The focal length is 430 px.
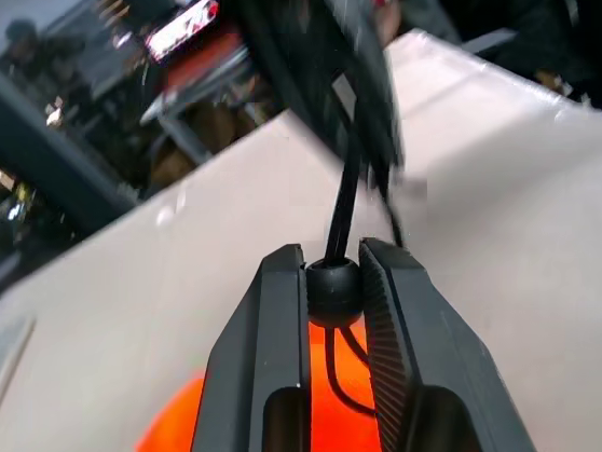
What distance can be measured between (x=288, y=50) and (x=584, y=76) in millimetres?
1009

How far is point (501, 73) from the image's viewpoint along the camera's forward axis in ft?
1.214

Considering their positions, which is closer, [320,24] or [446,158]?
[320,24]

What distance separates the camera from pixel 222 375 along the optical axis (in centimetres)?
6.3

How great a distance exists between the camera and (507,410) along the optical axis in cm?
5.9

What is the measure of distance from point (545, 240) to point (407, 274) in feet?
0.585

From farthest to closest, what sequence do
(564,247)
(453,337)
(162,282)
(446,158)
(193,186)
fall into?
(193,186), (162,282), (446,158), (564,247), (453,337)

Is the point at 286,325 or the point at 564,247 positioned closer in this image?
the point at 286,325

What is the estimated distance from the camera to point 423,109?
0.394 metres

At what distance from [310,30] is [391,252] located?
0.184 feet

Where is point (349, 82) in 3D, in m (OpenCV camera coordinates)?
(0.011, -0.033, 0.098)

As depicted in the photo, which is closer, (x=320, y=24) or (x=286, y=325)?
(x=286, y=325)

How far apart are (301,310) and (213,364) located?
0.017 m

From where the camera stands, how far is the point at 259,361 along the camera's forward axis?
0.064m

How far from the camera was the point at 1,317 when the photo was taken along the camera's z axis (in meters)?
0.631

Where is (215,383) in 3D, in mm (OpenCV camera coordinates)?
(-13, 23, 62)

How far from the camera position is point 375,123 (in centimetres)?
9.4

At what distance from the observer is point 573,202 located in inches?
9.10

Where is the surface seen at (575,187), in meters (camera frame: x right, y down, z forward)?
(0.152, -0.022, 0.238)

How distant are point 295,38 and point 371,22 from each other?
0.74 inches

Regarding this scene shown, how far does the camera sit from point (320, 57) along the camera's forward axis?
3.94 inches

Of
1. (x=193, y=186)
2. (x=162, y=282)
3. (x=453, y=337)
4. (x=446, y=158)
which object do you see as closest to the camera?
(x=453, y=337)

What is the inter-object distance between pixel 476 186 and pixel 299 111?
217 millimetres
